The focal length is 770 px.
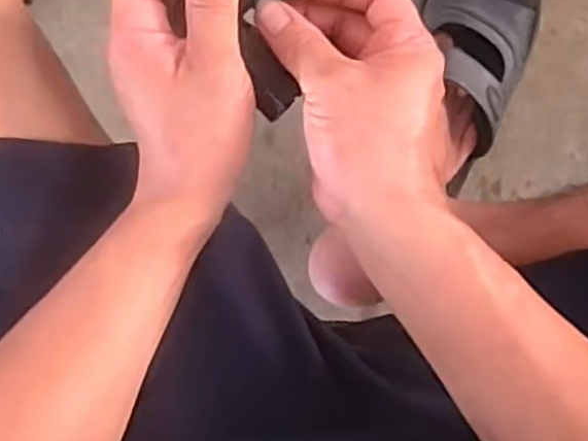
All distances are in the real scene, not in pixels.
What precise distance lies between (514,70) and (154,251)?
40.2 cm

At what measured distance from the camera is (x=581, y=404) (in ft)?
1.105

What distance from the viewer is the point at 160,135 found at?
1.258ft

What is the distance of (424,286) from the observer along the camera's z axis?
0.369 m

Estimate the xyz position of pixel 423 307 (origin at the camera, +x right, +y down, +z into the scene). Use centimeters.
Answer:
(6.5, 4.2, 37.5)

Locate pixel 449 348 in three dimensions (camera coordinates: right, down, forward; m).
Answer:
(0.078, 0.062, 0.376)

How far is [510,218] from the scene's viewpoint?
525mm

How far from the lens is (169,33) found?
388mm

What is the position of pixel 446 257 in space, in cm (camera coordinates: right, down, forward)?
(7.3, 1.6, 35.6)

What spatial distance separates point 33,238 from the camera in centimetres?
41.5

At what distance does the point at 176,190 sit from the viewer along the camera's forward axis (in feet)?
1.273

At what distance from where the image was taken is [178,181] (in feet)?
1.271

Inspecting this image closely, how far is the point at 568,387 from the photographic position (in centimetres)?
33.9
